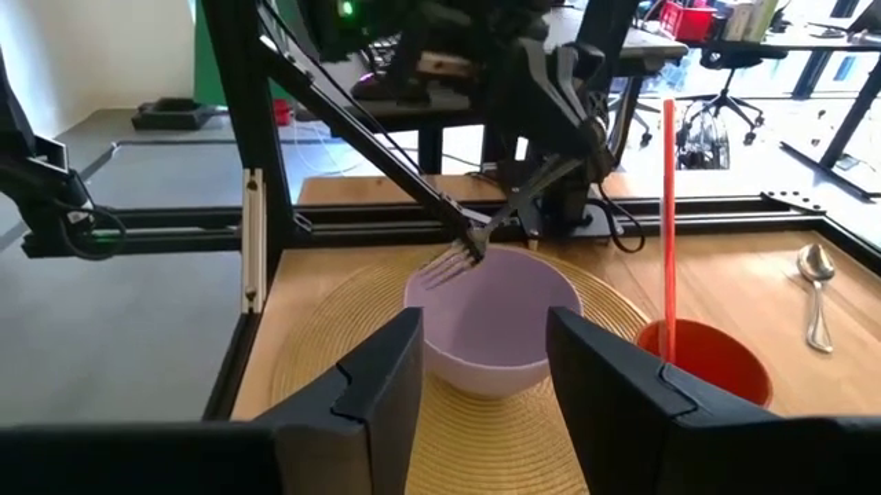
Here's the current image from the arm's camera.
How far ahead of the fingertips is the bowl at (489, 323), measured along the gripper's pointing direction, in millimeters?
~282 millimeters
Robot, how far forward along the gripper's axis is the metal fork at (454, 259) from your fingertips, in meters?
~0.291 meters
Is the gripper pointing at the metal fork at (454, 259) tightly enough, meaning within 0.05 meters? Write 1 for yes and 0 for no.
0
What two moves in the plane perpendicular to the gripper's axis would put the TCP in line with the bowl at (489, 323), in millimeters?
right by 27 millimeters / down by 164 millimeters
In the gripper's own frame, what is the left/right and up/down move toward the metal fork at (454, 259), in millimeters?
left by 6 millimeters / down by 100 millimeters
